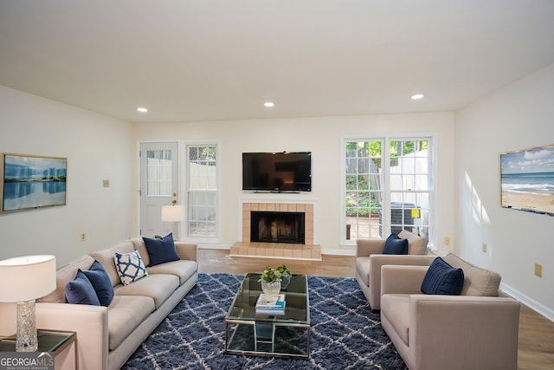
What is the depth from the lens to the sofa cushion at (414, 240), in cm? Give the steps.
Edges: (398, 235), (427, 247)
Physical size across the view: about 36.2 cm
Size in pixels = sqrt((427 - 398)^2 + (247 - 235)^2) = 31 px
Focal length: about 280 px
Distance = focal length * physical size / size in pixels = 280 * 36.2 / 31 = 327.0 cm
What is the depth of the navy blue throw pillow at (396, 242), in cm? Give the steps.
Edges: (383, 244), (408, 244)
Physical size across the view: about 28.0 cm
Size in pixels = 408 - 383 = 25 px
Distance = focal length * physical size / size in pixels = 280 * 28.0 / 25 = 313.6 cm
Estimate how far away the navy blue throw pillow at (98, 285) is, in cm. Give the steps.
Edges: (91, 265), (111, 303)
Physical size across the view: about 33.8 cm
Size in pixels = sqrt((111 - 91)^2 + (303 - 265)^2) = 43 px
Distance = focal length * physical size / size in pixels = 280 * 33.8 / 43 = 220.1 cm
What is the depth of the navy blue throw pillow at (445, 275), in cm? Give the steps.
Edges: (422, 282), (464, 281)
Physical size across the view: about 33.0 cm
Size in pixels = sqrt((464 - 422)^2 + (282 - 281)^2) = 42 px
Distance = focal length * physical size / size in pixels = 280 * 33.0 / 42 = 220.0 cm
